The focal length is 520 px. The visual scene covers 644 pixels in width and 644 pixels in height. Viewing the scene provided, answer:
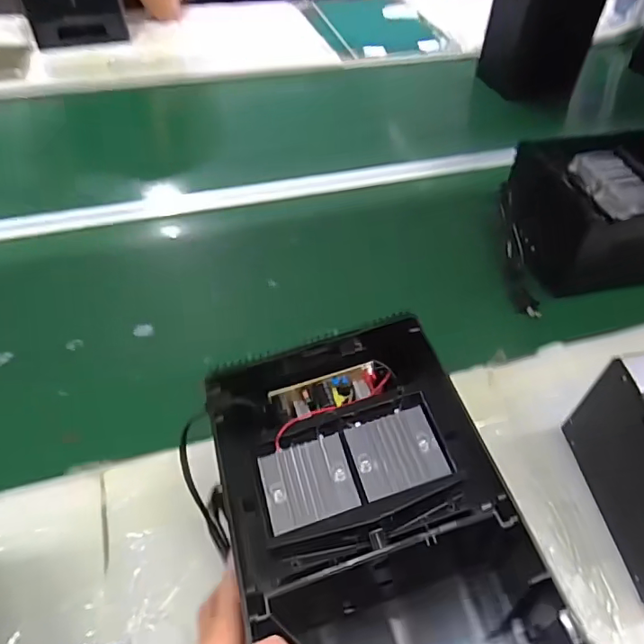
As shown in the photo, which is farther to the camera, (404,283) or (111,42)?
(111,42)

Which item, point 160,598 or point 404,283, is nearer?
point 160,598

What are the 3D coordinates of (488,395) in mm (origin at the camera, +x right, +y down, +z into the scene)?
(194, 85, 592)

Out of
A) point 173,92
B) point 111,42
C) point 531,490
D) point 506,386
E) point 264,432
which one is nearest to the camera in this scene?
point 264,432

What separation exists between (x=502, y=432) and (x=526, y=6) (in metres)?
0.877

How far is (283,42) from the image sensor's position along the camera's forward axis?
4.100ft

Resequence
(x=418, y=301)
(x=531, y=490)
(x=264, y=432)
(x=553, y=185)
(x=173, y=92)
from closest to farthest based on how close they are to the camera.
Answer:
(x=264, y=432) < (x=531, y=490) < (x=553, y=185) < (x=418, y=301) < (x=173, y=92)

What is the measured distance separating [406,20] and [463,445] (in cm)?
137.5

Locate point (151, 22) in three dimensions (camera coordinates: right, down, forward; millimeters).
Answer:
(-407, -722, 1316)

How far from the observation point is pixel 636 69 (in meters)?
1.321

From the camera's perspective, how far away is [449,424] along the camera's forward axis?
43.1 centimetres

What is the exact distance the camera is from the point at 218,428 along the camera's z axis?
426 millimetres

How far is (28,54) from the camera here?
1178 millimetres

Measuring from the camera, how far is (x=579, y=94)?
1.566 metres

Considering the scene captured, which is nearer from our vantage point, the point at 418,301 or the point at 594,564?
the point at 594,564

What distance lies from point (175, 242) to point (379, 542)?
0.561 metres

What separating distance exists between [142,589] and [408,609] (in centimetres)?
22.9

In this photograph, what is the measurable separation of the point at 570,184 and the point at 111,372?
2.038ft

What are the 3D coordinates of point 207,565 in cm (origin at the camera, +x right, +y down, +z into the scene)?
(-9.9, 21.3, 46.2)

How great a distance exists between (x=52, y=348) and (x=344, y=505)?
1.453ft

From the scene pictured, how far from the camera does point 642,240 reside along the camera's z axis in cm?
65.2

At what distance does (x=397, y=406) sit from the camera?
1.476 feet

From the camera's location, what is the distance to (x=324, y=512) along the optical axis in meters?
0.383
